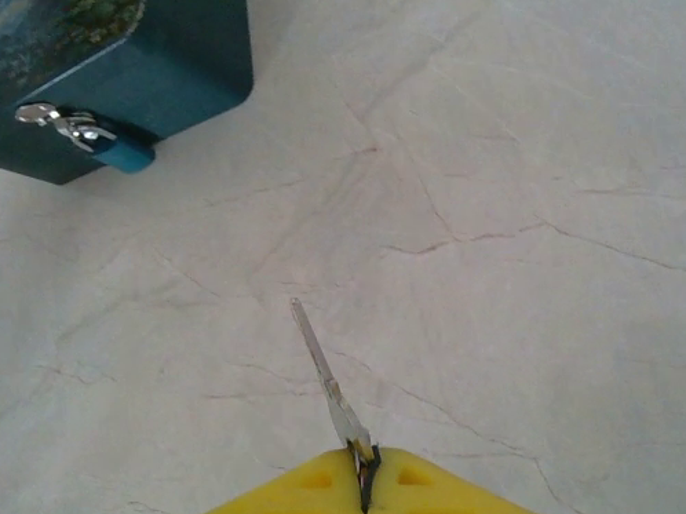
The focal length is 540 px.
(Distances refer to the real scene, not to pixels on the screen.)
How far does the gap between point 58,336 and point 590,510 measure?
305mm

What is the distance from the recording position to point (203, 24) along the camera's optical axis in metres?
0.256

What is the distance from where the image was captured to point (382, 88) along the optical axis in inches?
9.77

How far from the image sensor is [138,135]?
305 mm

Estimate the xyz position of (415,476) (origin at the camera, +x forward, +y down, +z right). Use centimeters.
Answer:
(7.9, 3.3, 1.1)

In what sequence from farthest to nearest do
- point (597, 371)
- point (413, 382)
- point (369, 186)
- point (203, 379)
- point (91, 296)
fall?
point (91, 296) → point (203, 379) → point (369, 186) → point (413, 382) → point (597, 371)

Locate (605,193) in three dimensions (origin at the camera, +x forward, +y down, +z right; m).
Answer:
(0.195, -0.023, 0.095)

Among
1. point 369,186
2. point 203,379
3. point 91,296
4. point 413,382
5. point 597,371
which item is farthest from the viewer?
point 91,296

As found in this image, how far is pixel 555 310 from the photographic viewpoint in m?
0.196

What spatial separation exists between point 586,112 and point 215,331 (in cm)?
19.4

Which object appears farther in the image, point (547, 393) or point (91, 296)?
point (91, 296)

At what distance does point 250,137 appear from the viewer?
0.283 meters

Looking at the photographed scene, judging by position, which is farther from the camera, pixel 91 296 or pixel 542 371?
pixel 91 296

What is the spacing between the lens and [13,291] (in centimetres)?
36.5

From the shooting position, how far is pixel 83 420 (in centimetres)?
31.2

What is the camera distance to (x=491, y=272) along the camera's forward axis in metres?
0.210

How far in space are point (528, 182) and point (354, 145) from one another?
81mm

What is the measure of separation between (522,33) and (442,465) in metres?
0.175

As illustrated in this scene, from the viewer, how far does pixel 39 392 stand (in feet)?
1.101

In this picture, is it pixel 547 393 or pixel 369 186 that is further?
pixel 369 186

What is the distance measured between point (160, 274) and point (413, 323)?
0.496 feet

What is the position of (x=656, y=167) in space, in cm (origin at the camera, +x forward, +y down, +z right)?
(18.8, -3.1, 11.0)

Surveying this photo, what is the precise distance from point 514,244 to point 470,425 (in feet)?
0.235
